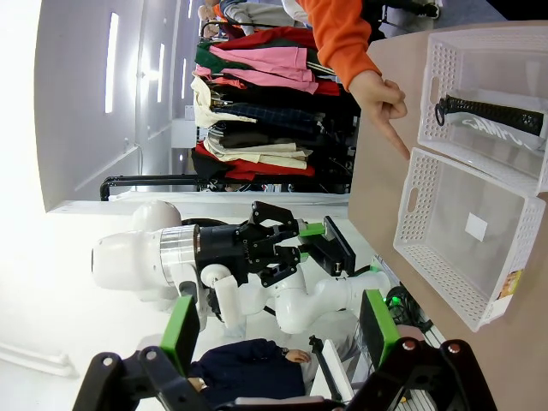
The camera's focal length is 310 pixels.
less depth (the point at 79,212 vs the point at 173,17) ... the point at 79,212
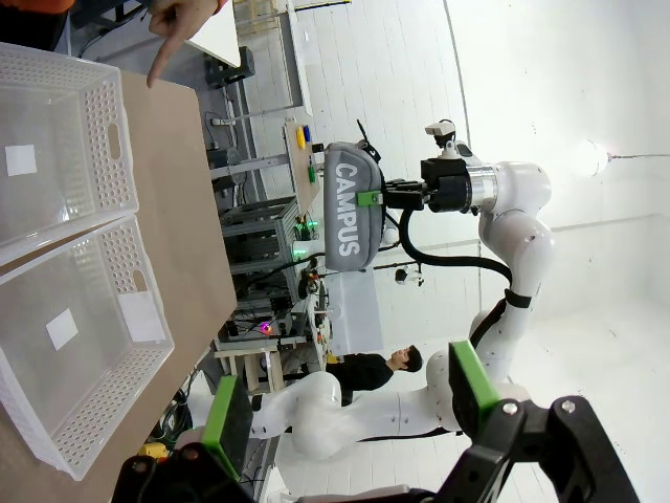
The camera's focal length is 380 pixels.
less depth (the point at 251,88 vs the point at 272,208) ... the point at 272,208
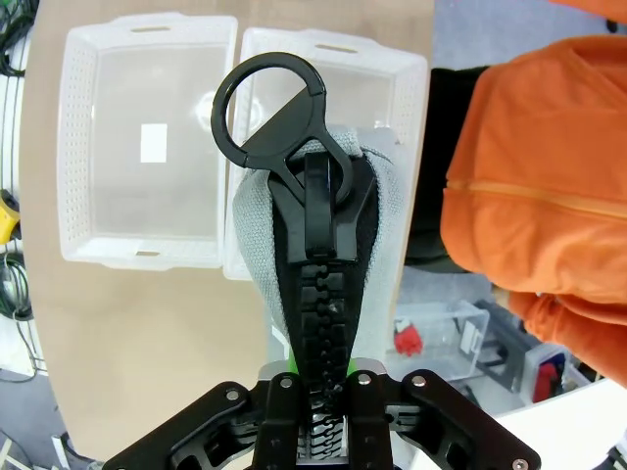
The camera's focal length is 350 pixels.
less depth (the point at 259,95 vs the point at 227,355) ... the point at 259,95
